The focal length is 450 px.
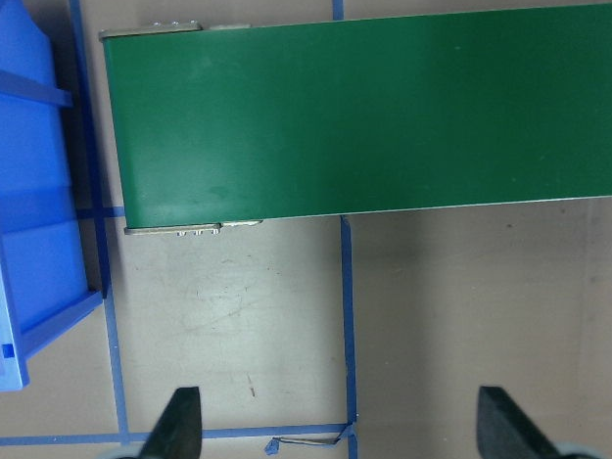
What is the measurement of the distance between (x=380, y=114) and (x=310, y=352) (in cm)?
24.7

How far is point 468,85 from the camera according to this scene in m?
0.360

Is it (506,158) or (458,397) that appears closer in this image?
(506,158)

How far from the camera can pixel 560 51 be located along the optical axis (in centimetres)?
35.6

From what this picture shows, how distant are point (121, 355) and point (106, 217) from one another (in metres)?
0.143

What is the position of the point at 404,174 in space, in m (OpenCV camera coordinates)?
(0.080, -0.045, 0.369)

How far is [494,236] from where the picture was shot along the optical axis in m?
0.447

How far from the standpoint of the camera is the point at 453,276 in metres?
0.453

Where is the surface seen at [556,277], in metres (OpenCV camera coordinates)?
(0.251, 0.048, 0.454)

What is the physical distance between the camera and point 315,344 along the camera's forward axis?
1.521 feet

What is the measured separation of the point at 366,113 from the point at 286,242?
151mm

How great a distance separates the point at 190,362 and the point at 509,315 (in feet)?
1.080

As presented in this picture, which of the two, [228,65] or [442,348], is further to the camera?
[442,348]

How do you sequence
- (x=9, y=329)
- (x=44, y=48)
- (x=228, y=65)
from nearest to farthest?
(x=9, y=329), (x=228, y=65), (x=44, y=48)

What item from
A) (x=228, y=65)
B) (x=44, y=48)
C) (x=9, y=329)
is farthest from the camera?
(x=44, y=48)

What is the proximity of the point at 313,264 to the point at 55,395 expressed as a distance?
11.93 inches

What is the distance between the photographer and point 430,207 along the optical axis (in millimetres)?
371

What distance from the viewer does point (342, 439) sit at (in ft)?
1.568

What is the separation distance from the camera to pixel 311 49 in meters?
0.356

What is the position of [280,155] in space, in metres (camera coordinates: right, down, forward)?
(-0.021, -0.060, 0.368)

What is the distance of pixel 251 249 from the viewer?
1.471 feet

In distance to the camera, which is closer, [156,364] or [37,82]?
[37,82]

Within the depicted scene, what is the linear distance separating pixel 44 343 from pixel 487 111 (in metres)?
0.395
